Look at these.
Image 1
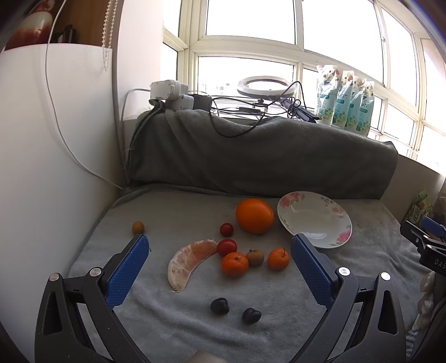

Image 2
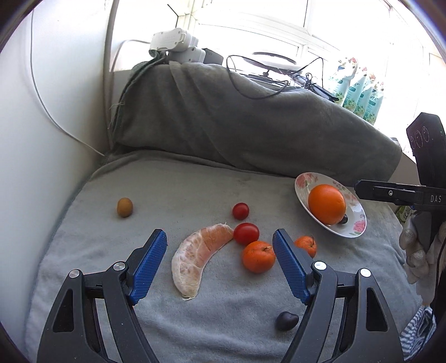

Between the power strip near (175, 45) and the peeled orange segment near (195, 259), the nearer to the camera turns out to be the peeled orange segment.
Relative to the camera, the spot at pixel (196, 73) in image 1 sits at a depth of 928mm.
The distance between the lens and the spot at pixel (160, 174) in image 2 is 300mm.
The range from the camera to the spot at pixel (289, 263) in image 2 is 82mm.
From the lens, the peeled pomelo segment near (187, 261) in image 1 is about 247mm away.
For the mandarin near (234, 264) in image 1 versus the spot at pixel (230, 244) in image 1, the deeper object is the spot at pixel (230, 244) in image 1.
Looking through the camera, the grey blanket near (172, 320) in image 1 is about 164mm away.
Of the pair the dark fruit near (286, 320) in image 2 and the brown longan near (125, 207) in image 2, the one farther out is the brown longan.
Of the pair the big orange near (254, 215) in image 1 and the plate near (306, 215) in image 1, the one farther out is the plate.
